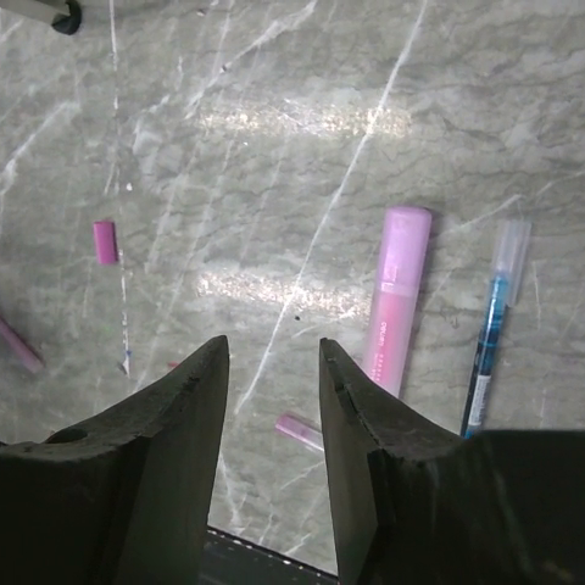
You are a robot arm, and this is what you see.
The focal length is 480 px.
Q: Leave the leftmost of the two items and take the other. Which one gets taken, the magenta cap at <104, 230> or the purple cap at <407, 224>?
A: The purple cap.
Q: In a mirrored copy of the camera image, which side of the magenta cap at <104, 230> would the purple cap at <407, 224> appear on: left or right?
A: Left.
